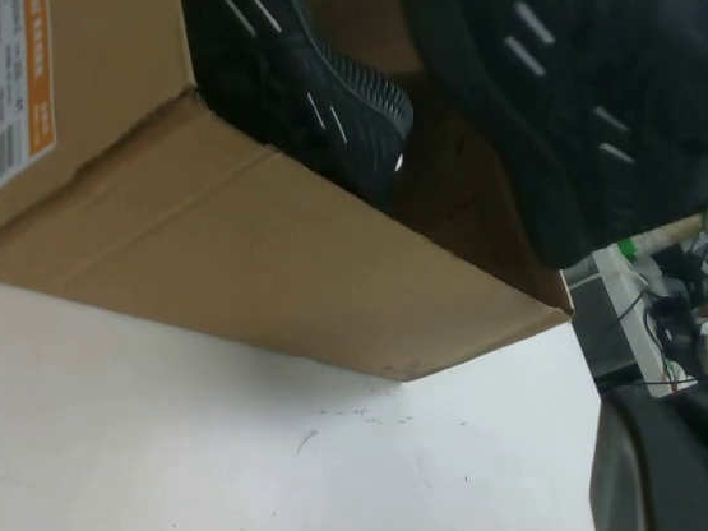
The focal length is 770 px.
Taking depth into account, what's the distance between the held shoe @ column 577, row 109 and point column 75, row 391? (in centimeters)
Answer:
25.4 centimeters
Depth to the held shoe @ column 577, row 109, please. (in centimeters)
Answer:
36.6 centimeters
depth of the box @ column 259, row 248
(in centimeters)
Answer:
30.6 centimeters
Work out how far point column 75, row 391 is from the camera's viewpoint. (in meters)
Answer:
0.308 meters
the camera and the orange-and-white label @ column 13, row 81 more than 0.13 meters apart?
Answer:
yes
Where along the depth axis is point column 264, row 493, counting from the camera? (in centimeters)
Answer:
36.9 centimeters
